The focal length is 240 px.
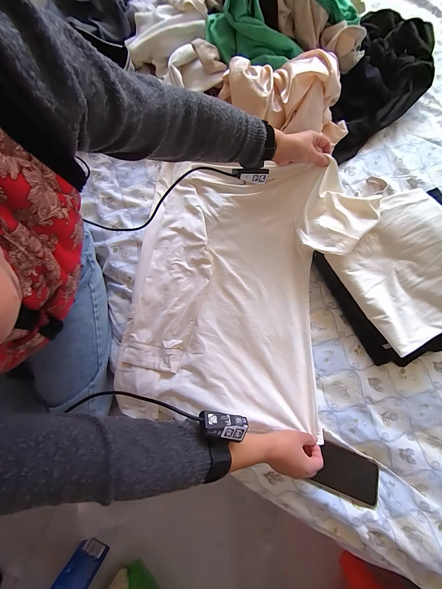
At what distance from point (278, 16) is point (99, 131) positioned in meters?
0.592

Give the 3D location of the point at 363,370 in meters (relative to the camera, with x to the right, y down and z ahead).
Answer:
(0.314, 0.168, 0.531)

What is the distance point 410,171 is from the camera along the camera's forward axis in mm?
615

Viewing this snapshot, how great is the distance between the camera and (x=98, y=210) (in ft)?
1.926

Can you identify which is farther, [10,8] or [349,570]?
[349,570]

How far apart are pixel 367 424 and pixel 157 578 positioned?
45.47 inches

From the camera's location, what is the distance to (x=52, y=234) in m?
0.233

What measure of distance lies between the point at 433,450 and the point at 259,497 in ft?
2.608

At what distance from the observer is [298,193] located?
0.535 meters

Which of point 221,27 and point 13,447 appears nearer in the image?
point 13,447

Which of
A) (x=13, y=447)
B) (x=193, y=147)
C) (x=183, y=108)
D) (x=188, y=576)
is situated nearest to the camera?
(x=13, y=447)

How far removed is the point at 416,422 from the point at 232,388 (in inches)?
15.58

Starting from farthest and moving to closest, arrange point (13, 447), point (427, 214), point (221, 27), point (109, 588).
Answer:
point (109, 588) > point (221, 27) > point (427, 214) > point (13, 447)

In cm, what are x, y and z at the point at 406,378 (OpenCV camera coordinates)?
(40.2, 18.3, 52.4)

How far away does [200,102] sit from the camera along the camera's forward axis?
1.097 feet

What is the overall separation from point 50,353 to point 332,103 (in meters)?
0.859

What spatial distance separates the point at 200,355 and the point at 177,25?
2.642 feet

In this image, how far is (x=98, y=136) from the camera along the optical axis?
252mm

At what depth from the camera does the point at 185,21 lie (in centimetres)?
60.4

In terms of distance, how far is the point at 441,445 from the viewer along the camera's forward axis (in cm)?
50.6

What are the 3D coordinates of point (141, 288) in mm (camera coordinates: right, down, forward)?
(-180, -14, 545)

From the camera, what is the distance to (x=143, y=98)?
26.8 cm

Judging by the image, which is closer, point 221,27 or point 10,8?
point 10,8
